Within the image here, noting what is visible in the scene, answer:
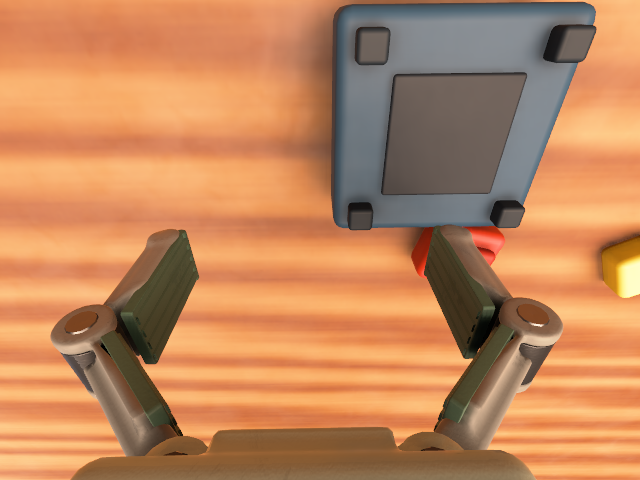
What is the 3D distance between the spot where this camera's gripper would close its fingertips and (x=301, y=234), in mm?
91

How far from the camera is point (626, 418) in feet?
1.231

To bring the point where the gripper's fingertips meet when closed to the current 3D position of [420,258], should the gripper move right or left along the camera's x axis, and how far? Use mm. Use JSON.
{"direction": "right", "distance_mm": 69}

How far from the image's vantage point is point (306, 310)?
0.269 metres

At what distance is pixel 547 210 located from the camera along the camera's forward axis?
0.218m

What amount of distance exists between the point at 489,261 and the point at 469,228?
23 mm

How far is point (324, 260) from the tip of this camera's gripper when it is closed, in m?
0.104

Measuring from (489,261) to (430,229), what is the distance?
3.9cm

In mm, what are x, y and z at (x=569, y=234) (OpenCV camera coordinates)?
(173, -4, 229)

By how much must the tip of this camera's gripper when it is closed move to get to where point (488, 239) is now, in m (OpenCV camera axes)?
(0.105, -0.005, 0.063)

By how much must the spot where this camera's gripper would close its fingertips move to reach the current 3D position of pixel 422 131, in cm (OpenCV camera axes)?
(4.8, -5.2, 0.8)

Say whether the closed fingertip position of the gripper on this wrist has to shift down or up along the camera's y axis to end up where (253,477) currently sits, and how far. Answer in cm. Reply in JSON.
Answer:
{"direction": "down", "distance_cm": 3.0}

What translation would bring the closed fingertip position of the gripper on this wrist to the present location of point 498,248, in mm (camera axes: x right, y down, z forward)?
(113, 1, 67)

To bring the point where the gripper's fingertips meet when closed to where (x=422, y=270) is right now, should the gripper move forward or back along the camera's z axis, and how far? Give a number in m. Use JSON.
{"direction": "forward", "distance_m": 0.078}

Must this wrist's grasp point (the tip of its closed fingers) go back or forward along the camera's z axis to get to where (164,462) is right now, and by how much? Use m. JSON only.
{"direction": "back", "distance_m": 0.086}

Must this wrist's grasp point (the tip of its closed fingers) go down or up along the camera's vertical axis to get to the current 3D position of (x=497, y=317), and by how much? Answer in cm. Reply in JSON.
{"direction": "down", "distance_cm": 1.8}

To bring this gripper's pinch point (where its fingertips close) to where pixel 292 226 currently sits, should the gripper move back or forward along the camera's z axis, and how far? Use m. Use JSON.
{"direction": "forward", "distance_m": 0.086}

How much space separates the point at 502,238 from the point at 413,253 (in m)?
0.054

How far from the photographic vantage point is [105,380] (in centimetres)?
8.3

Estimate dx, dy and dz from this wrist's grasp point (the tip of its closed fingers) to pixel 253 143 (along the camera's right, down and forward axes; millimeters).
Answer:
(-34, -60, 54)
